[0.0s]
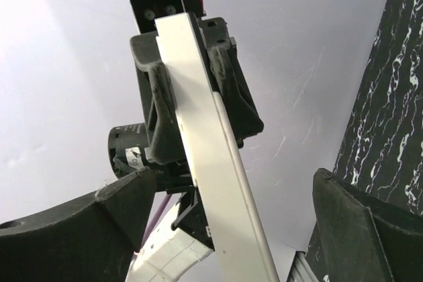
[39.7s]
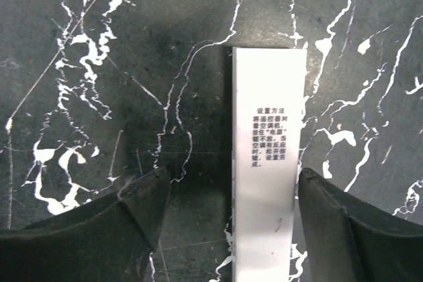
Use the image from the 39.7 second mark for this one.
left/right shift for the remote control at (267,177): 0.7 inches to the right.
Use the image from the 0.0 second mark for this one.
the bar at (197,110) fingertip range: 1.5 inches.
